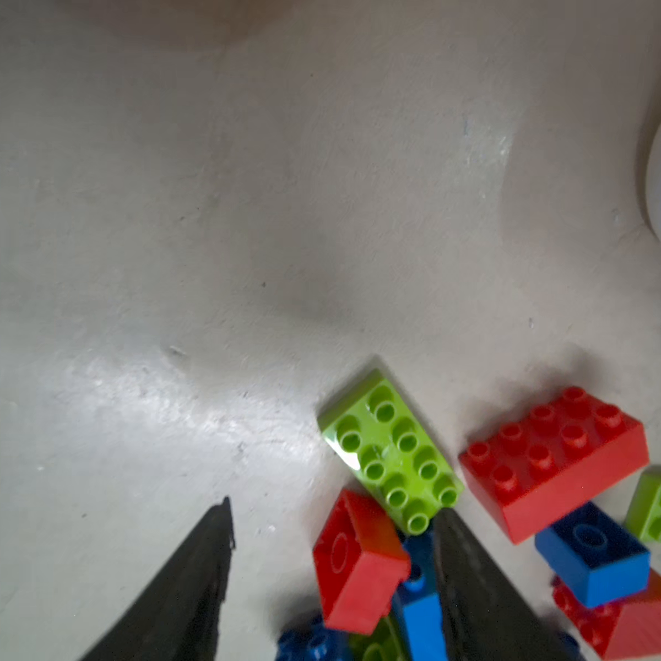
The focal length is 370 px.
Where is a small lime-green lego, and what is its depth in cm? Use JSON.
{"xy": [373, 432], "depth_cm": 14.3}
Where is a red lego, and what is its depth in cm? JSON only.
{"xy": [557, 458], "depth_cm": 14.7}
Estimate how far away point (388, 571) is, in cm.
13.3
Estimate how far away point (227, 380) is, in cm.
13.6
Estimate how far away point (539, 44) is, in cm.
13.4
